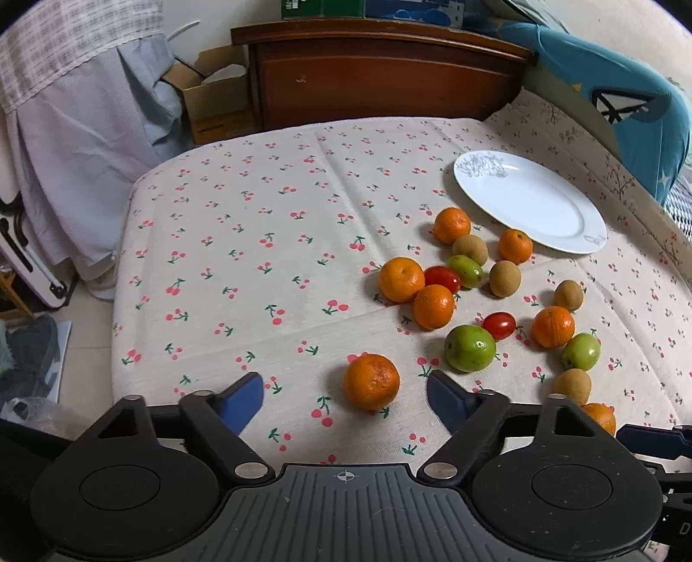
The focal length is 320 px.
- How much jaw opening does the orange at x=371, y=381 require?
1. 3.0 centimetres
2. 5.7 centimetres
3. 21.0 centimetres
4. 10.9 centimetres
- 1
- For my depth test, please say which of the small oval red tomato at x=501, y=324 and the orange at x=371, y=381 is the farther object.
1. the small oval red tomato
2. the orange
- 1
